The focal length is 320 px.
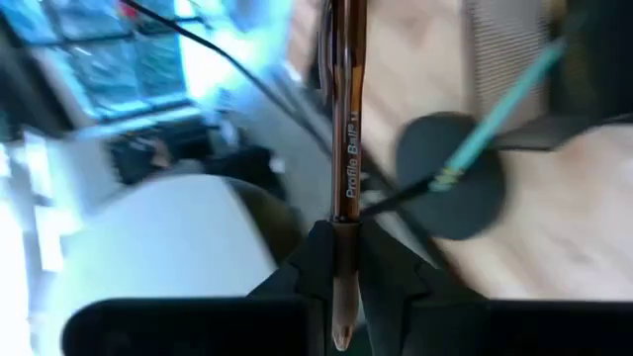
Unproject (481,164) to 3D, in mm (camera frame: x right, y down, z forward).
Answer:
(161, -16, 316)

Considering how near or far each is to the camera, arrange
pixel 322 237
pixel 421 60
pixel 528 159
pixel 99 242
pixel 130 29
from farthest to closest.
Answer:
pixel 130 29, pixel 421 60, pixel 528 159, pixel 99 242, pixel 322 237

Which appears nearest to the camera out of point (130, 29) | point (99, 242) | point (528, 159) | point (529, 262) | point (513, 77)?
point (99, 242)

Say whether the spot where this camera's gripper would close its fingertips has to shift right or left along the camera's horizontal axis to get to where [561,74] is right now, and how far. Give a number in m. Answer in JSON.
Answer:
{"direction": "right", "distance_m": 0.139}

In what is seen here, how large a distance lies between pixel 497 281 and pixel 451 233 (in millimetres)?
76

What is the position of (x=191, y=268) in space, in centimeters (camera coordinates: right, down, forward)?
(-7.4, 5.1, 18.6)

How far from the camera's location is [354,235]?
95 millimetres

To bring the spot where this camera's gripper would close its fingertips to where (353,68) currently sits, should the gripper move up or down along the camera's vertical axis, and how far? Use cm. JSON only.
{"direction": "up", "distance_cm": 5.0}

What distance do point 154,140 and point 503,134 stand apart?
403.5cm

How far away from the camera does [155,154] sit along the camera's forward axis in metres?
3.66

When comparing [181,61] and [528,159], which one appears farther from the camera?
[181,61]

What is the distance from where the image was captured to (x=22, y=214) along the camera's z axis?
256.0 cm

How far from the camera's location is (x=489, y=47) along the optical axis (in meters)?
0.27

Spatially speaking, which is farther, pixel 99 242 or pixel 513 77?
pixel 513 77

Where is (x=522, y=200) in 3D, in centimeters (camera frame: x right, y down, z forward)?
(20.2, 1.9, 31.5)

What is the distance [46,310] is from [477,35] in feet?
1.24

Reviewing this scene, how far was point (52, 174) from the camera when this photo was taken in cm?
296.5

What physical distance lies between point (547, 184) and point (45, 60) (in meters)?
4.12

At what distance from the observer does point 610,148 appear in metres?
0.24

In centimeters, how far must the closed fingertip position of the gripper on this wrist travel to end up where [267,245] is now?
10.6

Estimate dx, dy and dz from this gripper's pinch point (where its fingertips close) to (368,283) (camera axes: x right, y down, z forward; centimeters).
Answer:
(0.4, 1.0, -1.9)

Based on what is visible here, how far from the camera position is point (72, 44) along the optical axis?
3.03 meters

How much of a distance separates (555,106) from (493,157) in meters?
0.11

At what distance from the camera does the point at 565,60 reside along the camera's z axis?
0.19 meters

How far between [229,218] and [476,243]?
1.025ft

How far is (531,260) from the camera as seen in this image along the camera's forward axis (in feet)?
1.07
